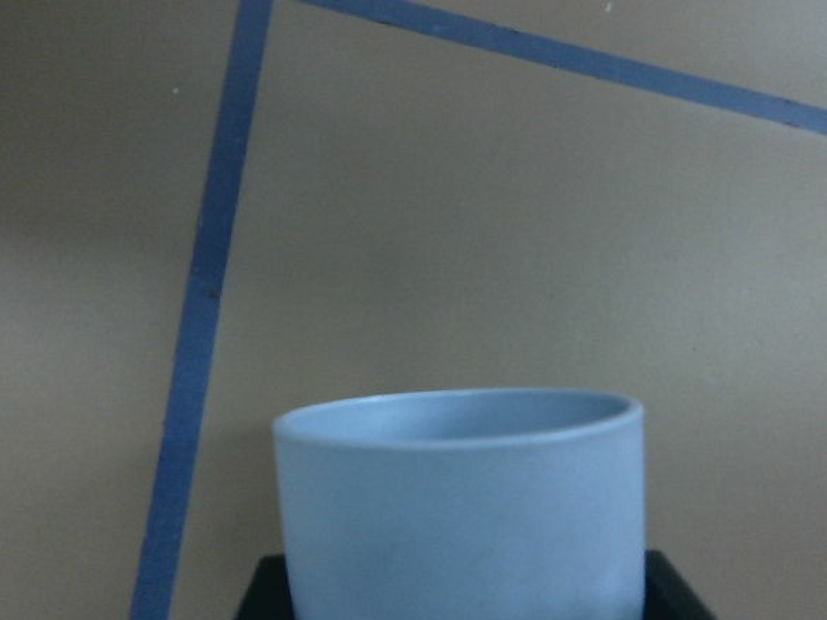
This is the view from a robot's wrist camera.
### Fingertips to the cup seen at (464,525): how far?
about 4.9 centimeters

